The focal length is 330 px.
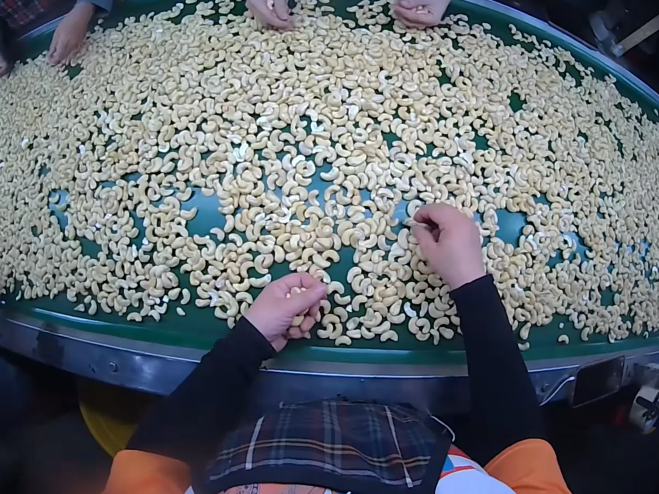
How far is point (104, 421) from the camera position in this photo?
0.751 meters

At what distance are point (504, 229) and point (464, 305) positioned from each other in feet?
0.593

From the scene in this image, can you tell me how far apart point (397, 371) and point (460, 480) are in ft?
0.831

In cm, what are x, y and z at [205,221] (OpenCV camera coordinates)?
(-17.3, -3.8, 43.7)

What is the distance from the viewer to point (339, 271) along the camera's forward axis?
0.438m

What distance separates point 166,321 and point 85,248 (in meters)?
0.195

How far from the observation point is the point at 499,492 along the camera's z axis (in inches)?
6.60

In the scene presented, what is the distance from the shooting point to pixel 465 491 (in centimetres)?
17.2

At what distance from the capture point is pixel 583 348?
1.441 ft

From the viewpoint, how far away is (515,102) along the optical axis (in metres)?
0.481

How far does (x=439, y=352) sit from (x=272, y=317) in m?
0.249

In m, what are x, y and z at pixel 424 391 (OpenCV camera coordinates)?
(0.133, 0.199, 0.412)

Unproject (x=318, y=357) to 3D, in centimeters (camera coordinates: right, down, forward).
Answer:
(-1.5, 15.2, 43.5)

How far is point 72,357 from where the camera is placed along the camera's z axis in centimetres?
37.9

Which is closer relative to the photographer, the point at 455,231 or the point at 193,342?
the point at 455,231

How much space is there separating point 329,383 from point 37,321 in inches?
20.30

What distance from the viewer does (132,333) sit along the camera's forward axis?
40.4 centimetres

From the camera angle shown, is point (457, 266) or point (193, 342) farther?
point (193, 342)

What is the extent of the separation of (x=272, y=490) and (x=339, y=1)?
2.263ft

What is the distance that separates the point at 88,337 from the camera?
389 mm
